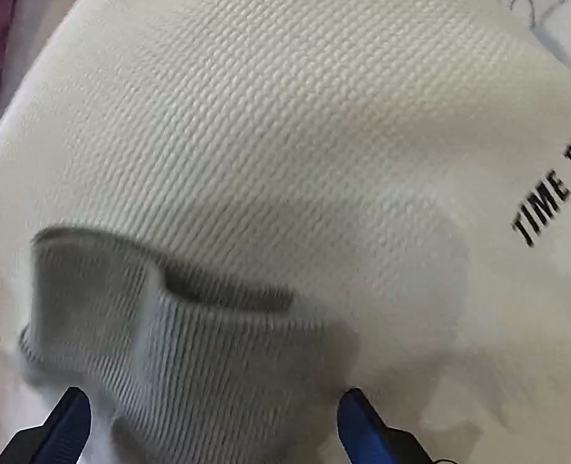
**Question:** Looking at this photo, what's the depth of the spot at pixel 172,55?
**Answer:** 96 mm

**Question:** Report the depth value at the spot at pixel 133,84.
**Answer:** 99 mm

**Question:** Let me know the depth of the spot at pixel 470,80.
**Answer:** 89 mm

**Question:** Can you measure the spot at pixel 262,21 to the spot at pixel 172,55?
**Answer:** 27 mm

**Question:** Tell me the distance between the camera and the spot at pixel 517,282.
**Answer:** 94 mm

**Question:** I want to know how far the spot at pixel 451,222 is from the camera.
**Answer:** 95 mm

